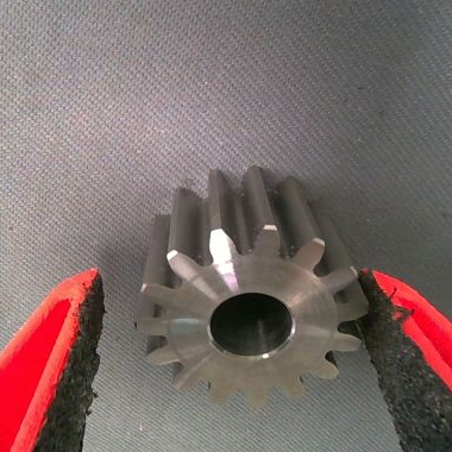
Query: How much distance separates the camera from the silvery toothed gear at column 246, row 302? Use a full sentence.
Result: The camera is separated from the silvery toothed gear at column 246, row 302 by 8.9cm.
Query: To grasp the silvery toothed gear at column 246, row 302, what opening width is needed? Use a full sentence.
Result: Side to side, the width of the silvery toothed gear at column 246, row 302 is about 4.0cm.
